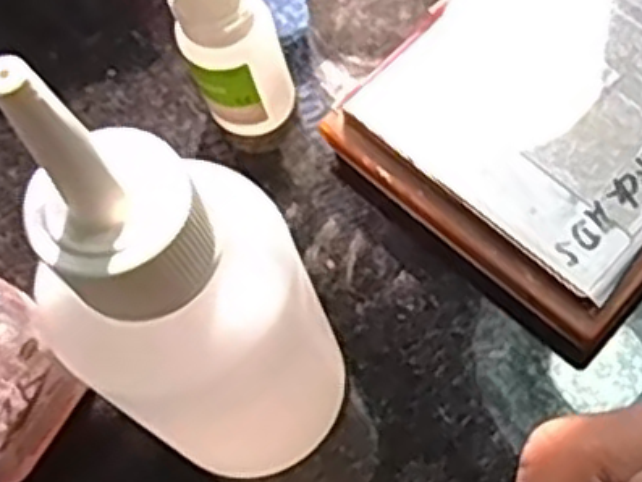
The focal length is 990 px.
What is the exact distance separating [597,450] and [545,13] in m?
0.154

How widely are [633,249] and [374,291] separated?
7.1 centimetres

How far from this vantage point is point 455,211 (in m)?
0.258

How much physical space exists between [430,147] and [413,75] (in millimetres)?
24

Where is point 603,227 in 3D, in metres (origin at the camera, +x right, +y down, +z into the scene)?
(0.072, -0.004, 0.247)

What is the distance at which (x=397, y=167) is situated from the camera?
266mm

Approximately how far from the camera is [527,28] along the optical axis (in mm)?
275

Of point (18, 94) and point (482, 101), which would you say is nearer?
point (18, 94)

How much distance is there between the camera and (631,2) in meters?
0.272

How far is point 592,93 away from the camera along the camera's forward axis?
262 millimetres

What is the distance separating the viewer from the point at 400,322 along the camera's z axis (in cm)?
26.7

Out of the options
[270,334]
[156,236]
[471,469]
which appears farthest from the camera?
[471,469]

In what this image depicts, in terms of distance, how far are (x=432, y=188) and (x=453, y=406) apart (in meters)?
0.057

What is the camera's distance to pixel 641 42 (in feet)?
0.876

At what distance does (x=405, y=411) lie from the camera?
0.844 ft

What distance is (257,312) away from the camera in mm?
181

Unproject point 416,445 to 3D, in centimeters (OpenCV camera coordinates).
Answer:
(2.5, 5.2, 25.4)

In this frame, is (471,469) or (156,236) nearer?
(156,236)

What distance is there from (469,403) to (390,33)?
0.119 metres

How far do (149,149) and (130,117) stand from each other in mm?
144

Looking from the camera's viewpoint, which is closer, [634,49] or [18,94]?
[18,94]

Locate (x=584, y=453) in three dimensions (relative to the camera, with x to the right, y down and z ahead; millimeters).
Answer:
(43, 35, 160)

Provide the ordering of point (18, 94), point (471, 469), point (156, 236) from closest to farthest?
point (18, 94)
point (156, 236)
point (471, 469)
